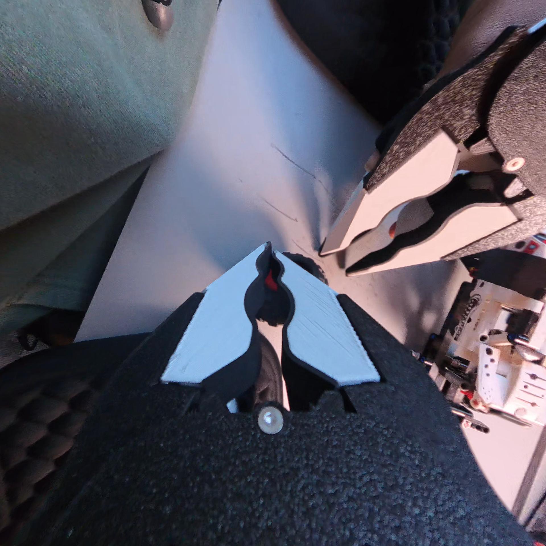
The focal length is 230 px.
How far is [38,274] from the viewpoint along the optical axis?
12.7 centimetres

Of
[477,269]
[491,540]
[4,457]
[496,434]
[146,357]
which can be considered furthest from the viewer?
[496,434]

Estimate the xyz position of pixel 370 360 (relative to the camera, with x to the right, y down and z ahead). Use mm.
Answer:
(30, 26, 69)

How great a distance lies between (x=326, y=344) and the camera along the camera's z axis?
7.4 cm

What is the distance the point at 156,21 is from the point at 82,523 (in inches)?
6.57

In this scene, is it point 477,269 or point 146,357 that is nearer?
point 146,357

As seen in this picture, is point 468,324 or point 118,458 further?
point 468,324

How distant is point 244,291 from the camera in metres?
0.097

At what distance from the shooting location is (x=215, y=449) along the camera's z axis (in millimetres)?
47

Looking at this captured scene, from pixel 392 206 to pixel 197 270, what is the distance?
13.1cm

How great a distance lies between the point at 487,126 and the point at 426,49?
13.5cm

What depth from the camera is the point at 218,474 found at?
44mm

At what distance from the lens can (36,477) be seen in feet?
0.418

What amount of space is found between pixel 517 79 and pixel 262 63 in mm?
142

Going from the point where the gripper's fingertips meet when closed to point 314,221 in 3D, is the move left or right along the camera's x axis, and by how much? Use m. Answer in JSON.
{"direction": "right", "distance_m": 0.033}

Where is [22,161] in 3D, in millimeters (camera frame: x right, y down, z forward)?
(-80, -36, 73)

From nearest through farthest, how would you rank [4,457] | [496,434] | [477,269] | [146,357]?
[146,357] < [4,457] < [477,269] < [496,434]

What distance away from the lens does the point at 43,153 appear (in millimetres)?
77

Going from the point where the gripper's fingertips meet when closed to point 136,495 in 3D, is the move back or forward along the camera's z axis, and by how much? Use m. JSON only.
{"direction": "back", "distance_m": 0.111}

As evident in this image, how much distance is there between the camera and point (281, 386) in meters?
0.182

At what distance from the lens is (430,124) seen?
0.340ft

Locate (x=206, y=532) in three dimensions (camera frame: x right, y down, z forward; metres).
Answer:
(-0.011, 0.043, 0.038)

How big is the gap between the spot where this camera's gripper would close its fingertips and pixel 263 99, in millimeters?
108

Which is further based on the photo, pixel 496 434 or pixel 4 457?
pixel 496 434

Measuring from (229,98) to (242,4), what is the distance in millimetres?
59

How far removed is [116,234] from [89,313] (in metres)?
0.052

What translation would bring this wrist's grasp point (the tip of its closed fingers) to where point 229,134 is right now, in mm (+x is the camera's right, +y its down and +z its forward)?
(-30, -81, 5)
